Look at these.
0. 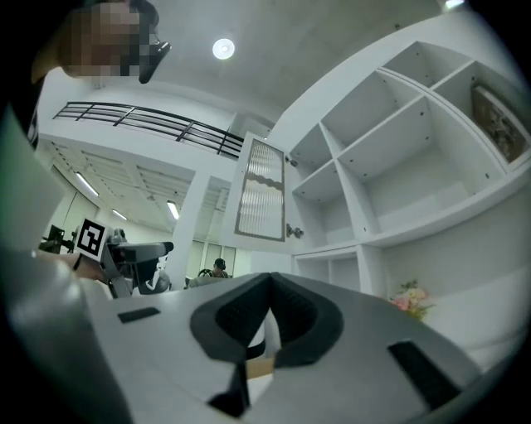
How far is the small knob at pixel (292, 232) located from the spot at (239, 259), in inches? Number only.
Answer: 259.0
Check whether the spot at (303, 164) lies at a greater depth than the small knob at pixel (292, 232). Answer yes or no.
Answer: Yes
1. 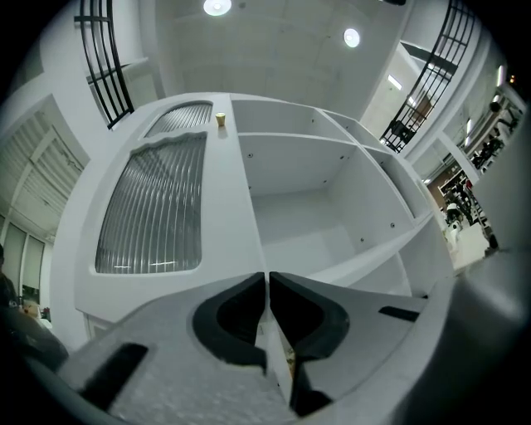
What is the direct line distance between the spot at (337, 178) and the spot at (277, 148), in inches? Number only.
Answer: 12.1
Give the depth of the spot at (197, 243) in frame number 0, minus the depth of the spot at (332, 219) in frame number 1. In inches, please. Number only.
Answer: 216.3
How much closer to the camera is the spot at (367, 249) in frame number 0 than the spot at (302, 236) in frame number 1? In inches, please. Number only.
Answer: 5.1
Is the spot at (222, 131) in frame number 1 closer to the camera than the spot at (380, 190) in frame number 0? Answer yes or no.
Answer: Yes
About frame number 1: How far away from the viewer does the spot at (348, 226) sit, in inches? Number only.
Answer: 17.6
